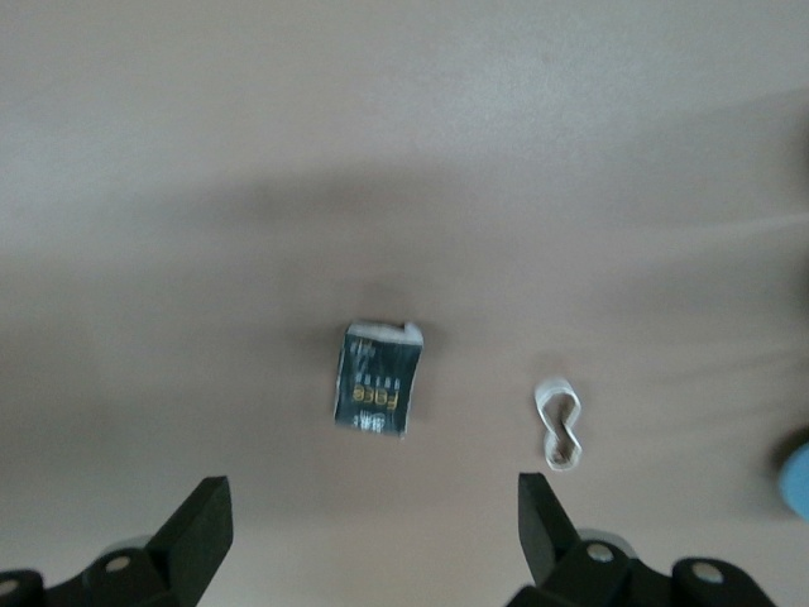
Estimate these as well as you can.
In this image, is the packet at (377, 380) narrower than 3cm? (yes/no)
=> no
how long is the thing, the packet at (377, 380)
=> 8cm
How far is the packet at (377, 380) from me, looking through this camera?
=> 36cm
